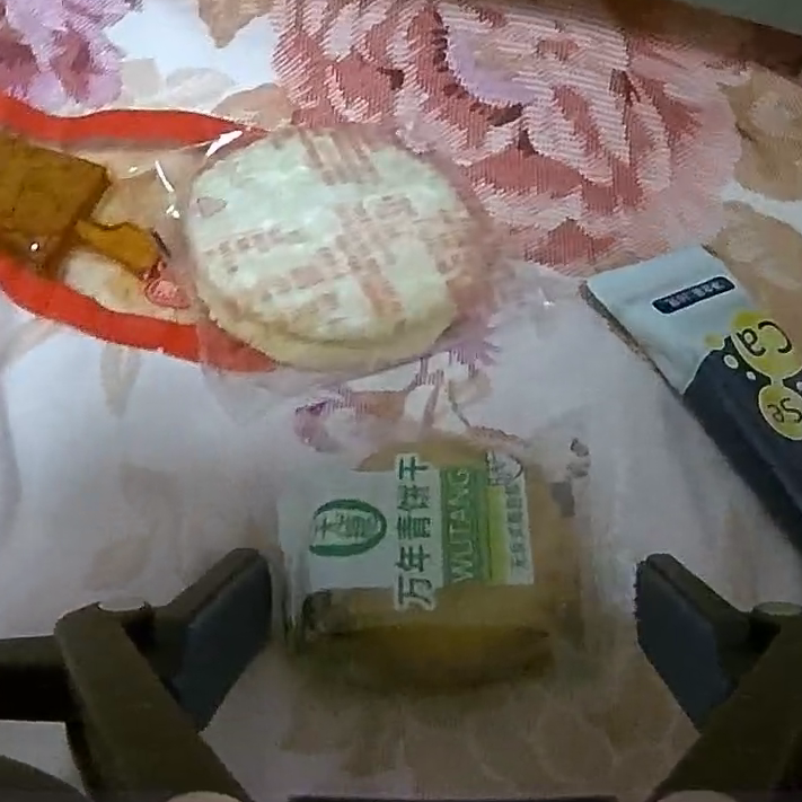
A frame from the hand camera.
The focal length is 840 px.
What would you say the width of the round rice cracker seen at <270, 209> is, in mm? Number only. 72
